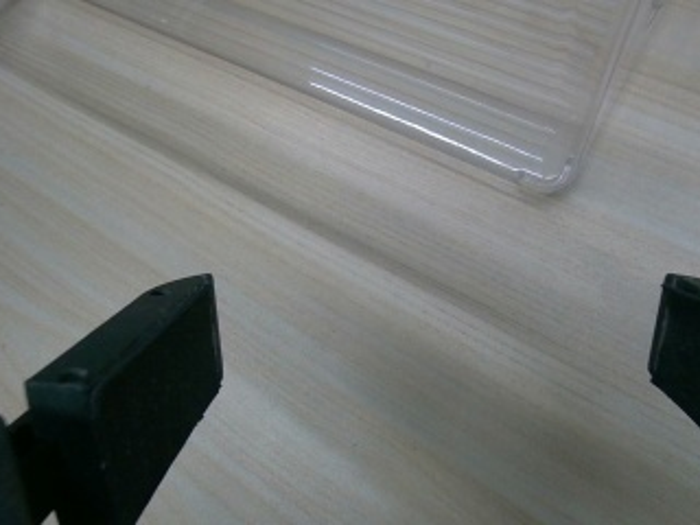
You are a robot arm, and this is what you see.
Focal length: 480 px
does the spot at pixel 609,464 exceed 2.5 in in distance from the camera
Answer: Yes.
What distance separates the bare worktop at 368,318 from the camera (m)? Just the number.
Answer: 0.141
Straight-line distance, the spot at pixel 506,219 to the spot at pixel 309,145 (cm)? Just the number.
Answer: 7.2
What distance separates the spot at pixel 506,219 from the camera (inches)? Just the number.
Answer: 5.5
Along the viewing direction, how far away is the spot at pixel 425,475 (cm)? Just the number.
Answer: 12.4
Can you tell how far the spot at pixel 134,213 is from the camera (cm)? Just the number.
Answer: 17.7
